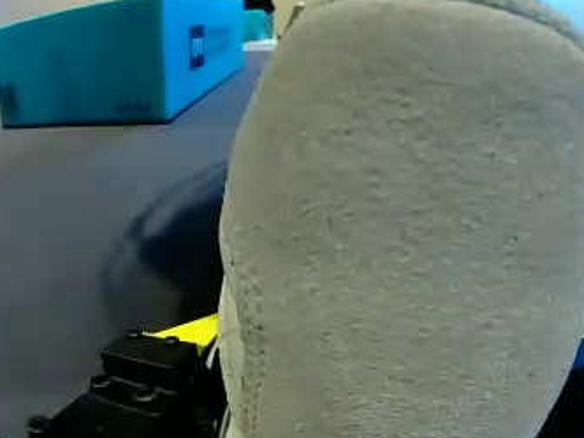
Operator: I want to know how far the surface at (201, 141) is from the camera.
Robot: 34.0cm
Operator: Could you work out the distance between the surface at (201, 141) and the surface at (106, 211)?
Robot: 13.5cm
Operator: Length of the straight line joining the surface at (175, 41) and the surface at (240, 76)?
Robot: 26.3cm
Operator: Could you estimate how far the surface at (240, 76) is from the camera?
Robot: 62.1cm
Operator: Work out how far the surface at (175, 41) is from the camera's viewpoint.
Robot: 36.7cm
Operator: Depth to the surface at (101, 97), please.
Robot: 37.7cm
